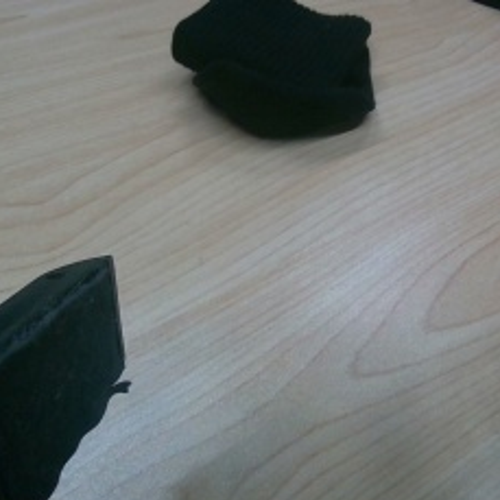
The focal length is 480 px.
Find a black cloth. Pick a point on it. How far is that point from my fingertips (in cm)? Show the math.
Where the fingertips would meet: at (341, 293), depth ≈ 11.4 cm
Black cloth: at (276, 57), depth ≈ 19.8 cm
Ahead = object depth - fingertip depth = 19.8 - 11.4 = 8.4 cm
Right of the fingertips ≈ -2.0 cm
Down from the fingertips ≈ -9.3 cm
Distance = sqrt(ahead^2 + right^2 + down^2) = sqrt(8.4^2 + (-2.0)^2 + (-9.3)^2) = 12.7 cm
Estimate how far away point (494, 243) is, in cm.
16.8
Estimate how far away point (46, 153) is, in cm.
19.2
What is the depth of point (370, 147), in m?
0.201
